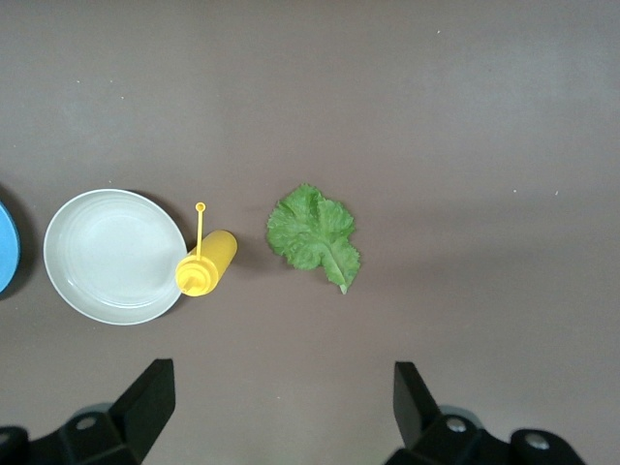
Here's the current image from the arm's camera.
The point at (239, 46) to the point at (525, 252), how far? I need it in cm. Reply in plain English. The Euclidean distance from the point at (239, 46) to the point at (525, 252) measures 51.0 centimeters.
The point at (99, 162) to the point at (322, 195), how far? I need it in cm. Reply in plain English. The Euclidean distance from the point at (99, 162) to the point at (322, 195) measures 31.2 centimeters.
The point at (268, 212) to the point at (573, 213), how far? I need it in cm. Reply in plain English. The Euclidean distance from the point at (268, 212) to the point at (573, 213) measures 45.8 centimeters.
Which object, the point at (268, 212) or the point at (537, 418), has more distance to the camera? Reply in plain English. Comparing how far the point at (268, 212) and the point at (537, 418) are from the camera, the farther is the point at (537, 418).
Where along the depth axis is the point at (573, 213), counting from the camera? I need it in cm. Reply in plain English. The distance from the camera to the point at (573, 213) is 56.1 centimeters.
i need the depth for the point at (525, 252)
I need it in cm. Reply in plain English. Along the camera's viewing axis, the point at (525, 252) is 57.1 centimeters out.
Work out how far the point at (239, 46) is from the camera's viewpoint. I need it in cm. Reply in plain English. The estimated depth of the point at (239, 46) from the camera is 49.0 centimeters.
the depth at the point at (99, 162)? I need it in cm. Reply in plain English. The point at (99, 162) has a depth from the camera of 51.4 centimeters.
